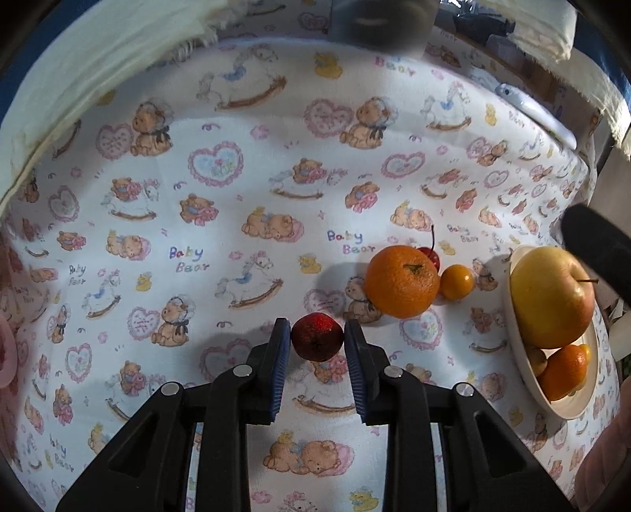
<question>Camera distance of the small dark red fruit at pixel (316, 342)? Tell me briefly.</question>
<answer>I'd estimate 4.4 inches.</answer>
<question>what depth is the small yellow-orange fruit at pixel (456, 282) at
Tell me briefly.</question>
<answer>It's about 6.2 inches away.</answer>
<question>Planning a pinch grasp on the small dark red fruit at pixel (316, 342): how wide is it? Tell me briefly.</question>
<answer>Just about 1.0 inches.</answer>
